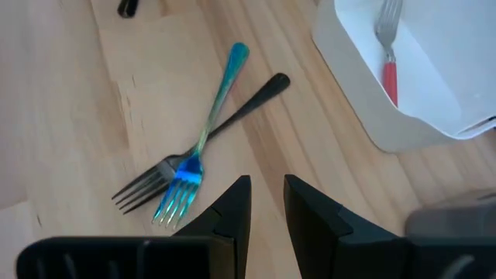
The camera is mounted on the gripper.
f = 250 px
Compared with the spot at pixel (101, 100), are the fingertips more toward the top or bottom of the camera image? bottom
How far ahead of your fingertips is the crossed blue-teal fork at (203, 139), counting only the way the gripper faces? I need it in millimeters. 133
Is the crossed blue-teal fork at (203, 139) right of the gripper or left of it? left
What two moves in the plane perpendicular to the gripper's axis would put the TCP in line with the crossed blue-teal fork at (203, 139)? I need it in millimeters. left: 52, down: 29
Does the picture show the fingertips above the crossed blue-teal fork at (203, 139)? no
